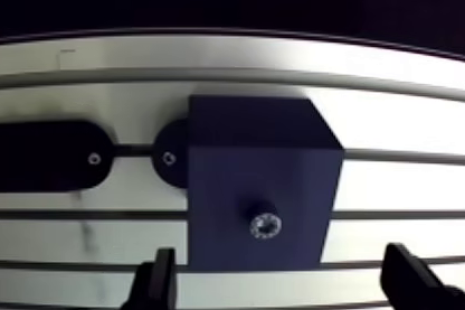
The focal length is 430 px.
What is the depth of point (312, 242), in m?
0.225
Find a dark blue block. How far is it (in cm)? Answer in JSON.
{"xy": [266, 151], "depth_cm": 19.5}
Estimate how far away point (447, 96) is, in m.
0.254
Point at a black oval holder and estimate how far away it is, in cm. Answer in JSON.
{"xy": [43, 156], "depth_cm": 25.4}
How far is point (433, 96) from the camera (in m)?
0.252
